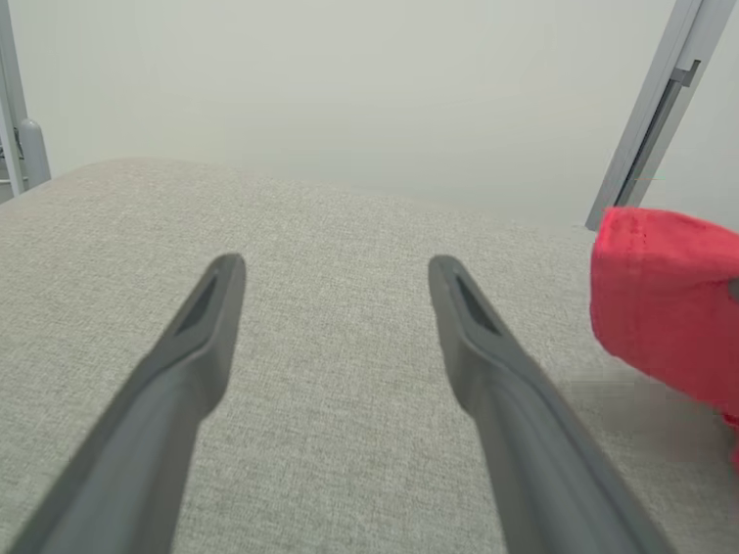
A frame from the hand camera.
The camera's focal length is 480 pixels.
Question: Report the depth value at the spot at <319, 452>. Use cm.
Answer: ~21.8 cm

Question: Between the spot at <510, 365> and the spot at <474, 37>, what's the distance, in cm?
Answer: ~65.6 cm

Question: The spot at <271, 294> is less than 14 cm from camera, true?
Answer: no

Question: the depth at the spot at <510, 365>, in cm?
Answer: ~7.7 cm

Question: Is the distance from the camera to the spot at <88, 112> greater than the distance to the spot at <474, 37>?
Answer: yes

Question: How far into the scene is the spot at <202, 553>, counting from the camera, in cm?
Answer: ~18.0 cm

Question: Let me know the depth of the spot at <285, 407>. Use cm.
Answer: ~23.4 cm

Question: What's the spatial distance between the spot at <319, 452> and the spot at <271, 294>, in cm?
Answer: ~11.2 cm

